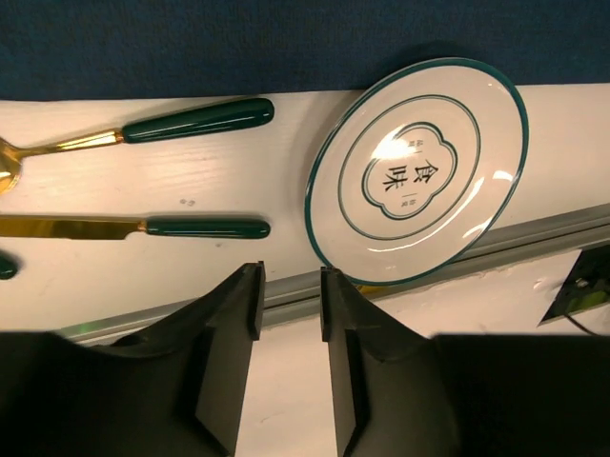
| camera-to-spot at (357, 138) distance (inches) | 9.9 |
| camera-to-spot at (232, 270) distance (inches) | 11.1 |
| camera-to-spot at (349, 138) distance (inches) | 9.8 |
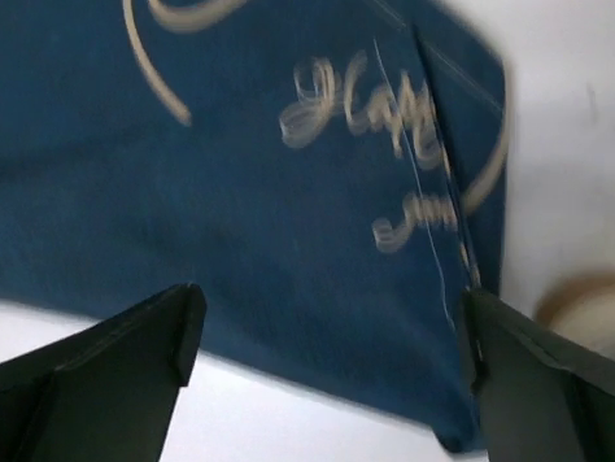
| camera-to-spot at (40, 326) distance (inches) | 13.2 |
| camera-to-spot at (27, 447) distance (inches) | 3.0 |
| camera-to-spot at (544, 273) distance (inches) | 9.9 |
